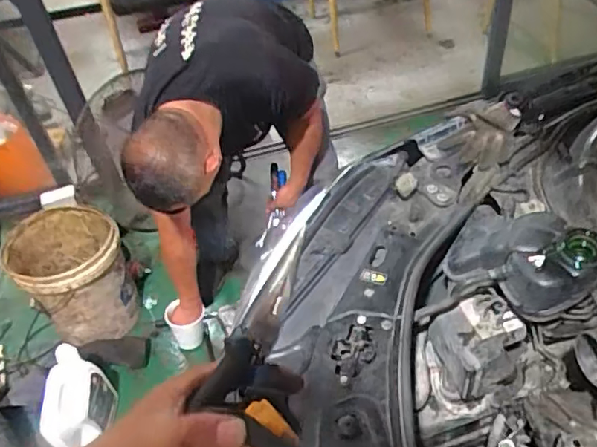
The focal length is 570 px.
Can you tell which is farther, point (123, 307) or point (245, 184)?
point (245, 184)

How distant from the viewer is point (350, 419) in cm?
80.0

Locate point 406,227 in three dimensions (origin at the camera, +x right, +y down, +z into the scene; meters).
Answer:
(0.193, 0.007, 1.004)

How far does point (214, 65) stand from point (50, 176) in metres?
1.049

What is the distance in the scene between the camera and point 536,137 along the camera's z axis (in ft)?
3.508

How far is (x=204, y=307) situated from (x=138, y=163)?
75.5 centimetres

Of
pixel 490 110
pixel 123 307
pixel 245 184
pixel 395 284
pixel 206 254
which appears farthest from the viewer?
pixel 245 184

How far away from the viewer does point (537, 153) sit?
3.438 ft

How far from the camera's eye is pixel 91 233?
1731 millimetres

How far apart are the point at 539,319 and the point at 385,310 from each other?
0.809ft

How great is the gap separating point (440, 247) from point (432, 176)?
17.0 centimetres

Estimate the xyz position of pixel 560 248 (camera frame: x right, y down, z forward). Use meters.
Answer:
(0.414, 0.039, 0.873)

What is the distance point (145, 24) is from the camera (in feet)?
8.212

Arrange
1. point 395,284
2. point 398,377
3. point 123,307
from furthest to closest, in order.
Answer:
1. point 123,307
2. point 395,284
3. point 398,377

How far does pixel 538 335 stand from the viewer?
3.236 ft

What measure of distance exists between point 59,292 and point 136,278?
0.313m

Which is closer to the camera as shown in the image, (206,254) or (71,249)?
(71,249)

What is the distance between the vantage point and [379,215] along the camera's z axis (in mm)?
1037

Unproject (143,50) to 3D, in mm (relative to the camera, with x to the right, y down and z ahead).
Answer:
(-719, -809, 2677)

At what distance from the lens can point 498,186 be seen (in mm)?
1033

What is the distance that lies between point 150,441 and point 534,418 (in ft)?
2.186

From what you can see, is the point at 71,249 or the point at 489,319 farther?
the point at 71,249

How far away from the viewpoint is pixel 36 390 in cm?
167.2
